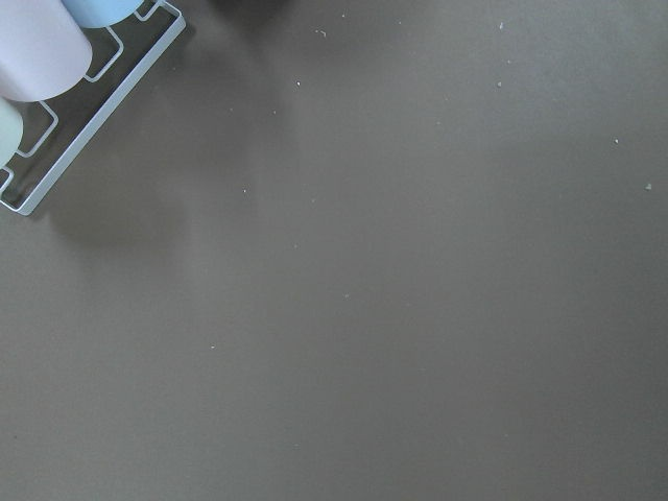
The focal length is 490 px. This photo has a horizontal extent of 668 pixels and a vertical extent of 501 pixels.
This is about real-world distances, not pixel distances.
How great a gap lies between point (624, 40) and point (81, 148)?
0.507m

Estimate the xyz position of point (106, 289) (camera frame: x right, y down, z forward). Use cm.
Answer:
(-19.3, 3.1, 41.1)

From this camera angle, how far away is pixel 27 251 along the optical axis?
16.48 inches

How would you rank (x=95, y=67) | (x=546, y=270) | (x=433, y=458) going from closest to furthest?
1. (x=433, y=458)
2. (x=546, y=270)
3. (x=95, y=67)

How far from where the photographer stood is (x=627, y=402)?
1.276ft

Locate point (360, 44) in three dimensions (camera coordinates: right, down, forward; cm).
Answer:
(2.4, -19.4, 45.1)

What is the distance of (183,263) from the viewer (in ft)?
1.361

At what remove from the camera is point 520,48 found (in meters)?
0.449

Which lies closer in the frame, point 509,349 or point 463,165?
point 509,349

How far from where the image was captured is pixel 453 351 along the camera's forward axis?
39.8 cm

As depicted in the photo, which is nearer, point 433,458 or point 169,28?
point 433,458

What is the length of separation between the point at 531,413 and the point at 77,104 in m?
0.474

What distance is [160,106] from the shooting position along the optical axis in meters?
0.442

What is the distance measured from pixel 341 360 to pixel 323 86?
246 mm

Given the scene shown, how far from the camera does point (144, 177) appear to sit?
1.409 feet

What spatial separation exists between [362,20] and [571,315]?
12.76 inches

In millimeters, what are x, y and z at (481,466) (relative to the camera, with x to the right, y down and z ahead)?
(116, 167, 381)

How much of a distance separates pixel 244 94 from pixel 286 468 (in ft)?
1.061

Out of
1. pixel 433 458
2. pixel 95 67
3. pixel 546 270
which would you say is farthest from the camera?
pixel 95 67

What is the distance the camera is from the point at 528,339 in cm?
39.9

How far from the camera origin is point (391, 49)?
0.450 m

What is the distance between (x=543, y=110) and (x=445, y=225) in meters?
0.142
